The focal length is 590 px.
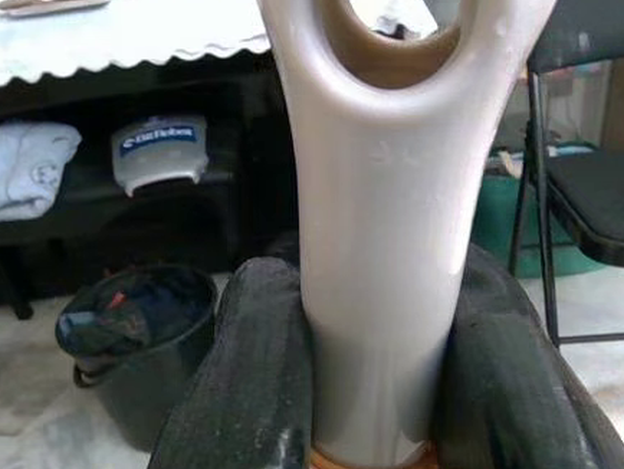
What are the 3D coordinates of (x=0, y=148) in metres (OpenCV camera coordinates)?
(-0.544, -0.149, 1.037)

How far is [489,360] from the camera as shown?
0.067 m

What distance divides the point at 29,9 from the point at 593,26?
90.8 centimetres

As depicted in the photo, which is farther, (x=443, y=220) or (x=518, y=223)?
(x=518, y=223)

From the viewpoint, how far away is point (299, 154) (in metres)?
0.067

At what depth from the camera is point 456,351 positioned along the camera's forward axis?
0.244ft

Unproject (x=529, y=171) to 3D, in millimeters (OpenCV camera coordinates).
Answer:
(383, -110, 1026)

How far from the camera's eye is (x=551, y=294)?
3.085 feet

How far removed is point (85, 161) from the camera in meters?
1.093

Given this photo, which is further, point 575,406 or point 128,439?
point 128,439

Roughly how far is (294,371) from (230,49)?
3.244ft

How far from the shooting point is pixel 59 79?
1.005 m

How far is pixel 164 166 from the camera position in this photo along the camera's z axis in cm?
100.1

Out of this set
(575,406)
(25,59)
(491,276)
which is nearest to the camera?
(575,406)

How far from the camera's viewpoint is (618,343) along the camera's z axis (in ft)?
3.665

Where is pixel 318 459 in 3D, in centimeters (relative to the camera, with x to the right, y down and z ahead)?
(0.1, 3.5, 8.9)

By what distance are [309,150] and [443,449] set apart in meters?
0.045

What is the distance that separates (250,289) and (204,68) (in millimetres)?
986

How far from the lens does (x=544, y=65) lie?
37.28 inches

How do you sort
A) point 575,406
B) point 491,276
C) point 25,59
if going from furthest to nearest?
point 25,59 > point 491,276 > point 575,406

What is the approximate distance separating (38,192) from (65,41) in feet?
0.826

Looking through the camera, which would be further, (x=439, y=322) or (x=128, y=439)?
(x=128, y=439)

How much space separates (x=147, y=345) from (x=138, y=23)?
52.1cm
